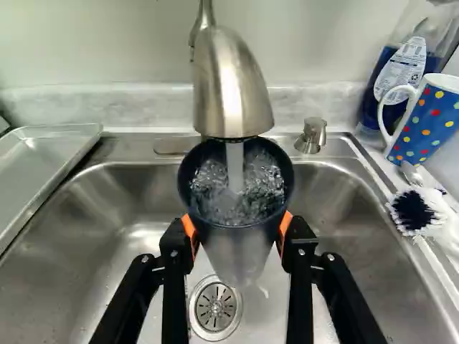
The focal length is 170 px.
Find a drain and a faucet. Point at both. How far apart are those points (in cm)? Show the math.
Drain: at (216, 304), depth ≈ 36.4 cm
Faucet: at (233, 109), depth ≈ 9.5 cm
Gap across the image ≈ 30.7 cm
Depth gap = 36.4 − 9.5 = 26.9 cm
Distance = √(gap across the image² + depth gap²) = √(30.7² + 26.9²) = 40.8 cm
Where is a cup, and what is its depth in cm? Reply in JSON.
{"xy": [429, 122], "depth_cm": 25.2}
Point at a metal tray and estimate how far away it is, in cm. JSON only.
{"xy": [39, 155], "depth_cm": 34.9}
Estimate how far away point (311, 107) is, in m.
0.384
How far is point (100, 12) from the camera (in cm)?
28.7
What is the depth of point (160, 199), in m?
0.404
